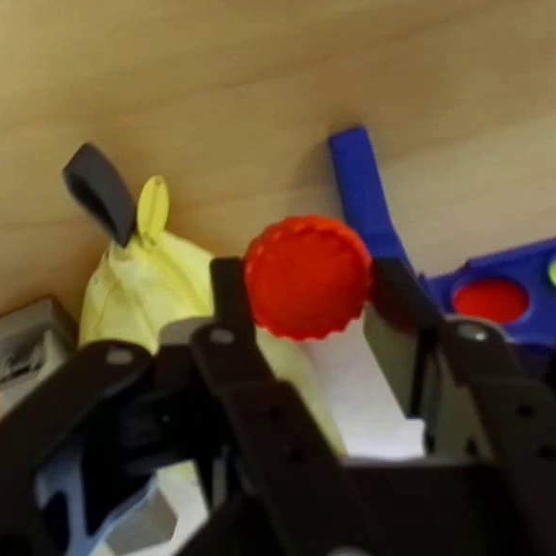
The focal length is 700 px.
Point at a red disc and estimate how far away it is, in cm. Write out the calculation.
Position in the image: (308, 257)
Edges: (307, 216), (307, 338)
Apparent size = 338 - 216 = 122 px
Actual size: about 2.8 cm
Depth = focal length * actual size / apparent size = 700 * 2.8 / 122 = 16.1 cm
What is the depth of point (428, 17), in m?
0.250
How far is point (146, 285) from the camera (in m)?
0.277
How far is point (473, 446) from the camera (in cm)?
10.0
